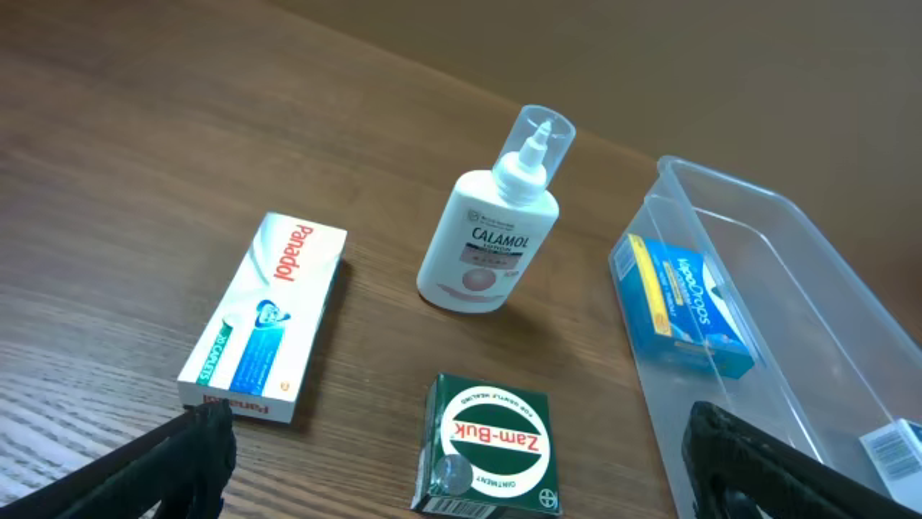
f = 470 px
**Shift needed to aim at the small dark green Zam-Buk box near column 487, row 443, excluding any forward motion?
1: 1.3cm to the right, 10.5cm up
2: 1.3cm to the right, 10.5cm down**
2

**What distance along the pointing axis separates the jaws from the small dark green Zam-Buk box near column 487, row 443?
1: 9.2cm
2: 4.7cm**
1

